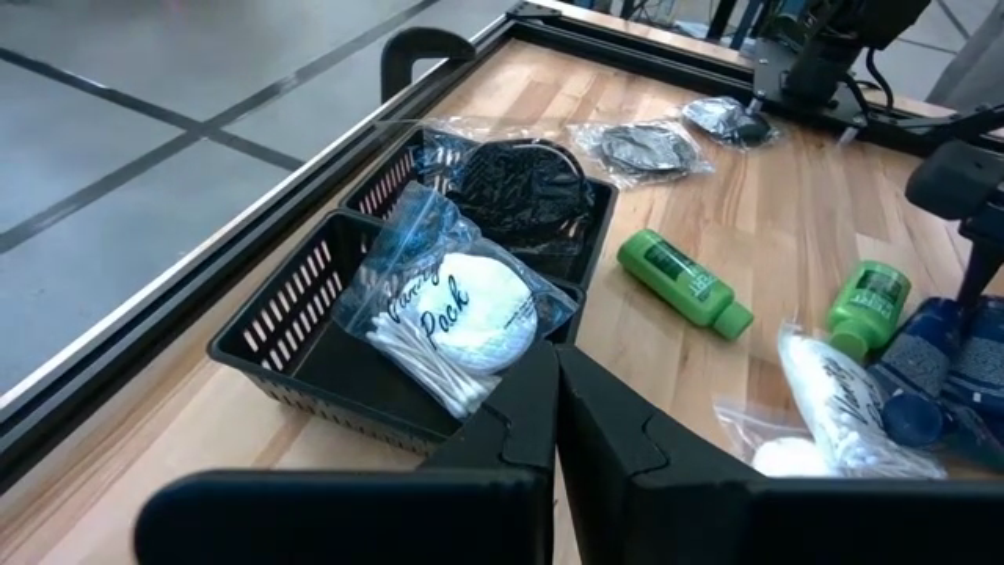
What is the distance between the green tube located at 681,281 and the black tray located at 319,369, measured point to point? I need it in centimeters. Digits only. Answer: 24.2
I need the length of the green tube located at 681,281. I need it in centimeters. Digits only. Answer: 10.0
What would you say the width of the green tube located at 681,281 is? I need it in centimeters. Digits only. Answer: 3.4
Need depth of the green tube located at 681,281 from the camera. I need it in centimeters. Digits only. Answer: 35.2
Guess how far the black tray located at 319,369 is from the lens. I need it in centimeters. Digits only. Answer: 29.1
